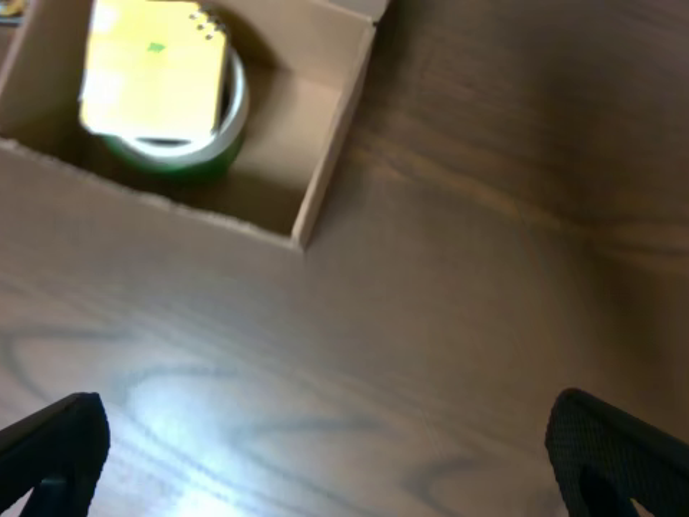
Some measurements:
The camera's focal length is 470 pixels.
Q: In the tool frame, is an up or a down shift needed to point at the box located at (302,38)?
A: Up.
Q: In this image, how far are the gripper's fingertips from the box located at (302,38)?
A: 27.5 cm.
